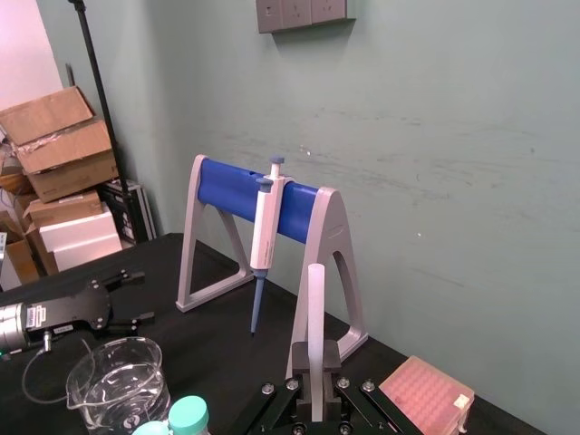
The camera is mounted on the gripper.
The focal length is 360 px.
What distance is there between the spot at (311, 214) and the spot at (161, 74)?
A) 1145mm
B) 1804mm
A) 1145mm
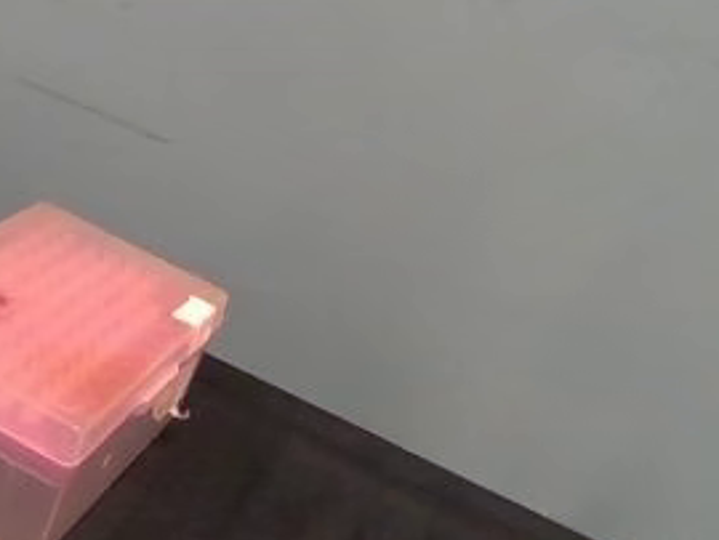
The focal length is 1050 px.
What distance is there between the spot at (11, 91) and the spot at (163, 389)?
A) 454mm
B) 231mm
A) 454mm
